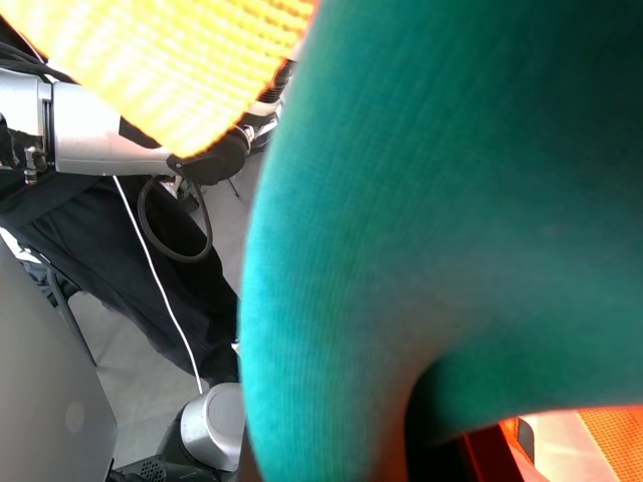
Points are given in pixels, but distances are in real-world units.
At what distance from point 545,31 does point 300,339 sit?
0.046 metres

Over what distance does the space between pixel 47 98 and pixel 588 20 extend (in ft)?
1.083

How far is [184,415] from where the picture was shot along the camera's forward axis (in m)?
0.390

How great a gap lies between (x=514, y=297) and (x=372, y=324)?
2.2 centimetres

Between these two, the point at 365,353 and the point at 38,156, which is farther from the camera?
the point at 38,156

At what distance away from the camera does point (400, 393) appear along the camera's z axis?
0.193ft

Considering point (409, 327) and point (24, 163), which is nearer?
point (409, 327)

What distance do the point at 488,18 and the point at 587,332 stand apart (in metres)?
0.046

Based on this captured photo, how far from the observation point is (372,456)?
0.056m

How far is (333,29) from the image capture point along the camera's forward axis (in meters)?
0.044

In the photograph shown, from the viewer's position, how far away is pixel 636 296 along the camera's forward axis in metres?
0.054

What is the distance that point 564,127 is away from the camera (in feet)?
0.156

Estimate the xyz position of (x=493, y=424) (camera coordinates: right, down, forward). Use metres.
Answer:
(0.028, 0.029, 0.063)

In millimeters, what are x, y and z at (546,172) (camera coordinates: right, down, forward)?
(29, -9, 49)

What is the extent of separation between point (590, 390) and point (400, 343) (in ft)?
0.107

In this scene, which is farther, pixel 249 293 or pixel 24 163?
pixel 24 163

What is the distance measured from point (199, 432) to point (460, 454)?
365mm

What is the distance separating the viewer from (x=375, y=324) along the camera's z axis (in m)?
0.054

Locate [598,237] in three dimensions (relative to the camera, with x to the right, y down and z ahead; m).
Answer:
(0.038, 0.000, 0.052)

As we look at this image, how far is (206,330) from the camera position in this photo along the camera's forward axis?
2.798 ft

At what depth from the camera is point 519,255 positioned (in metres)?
0.054
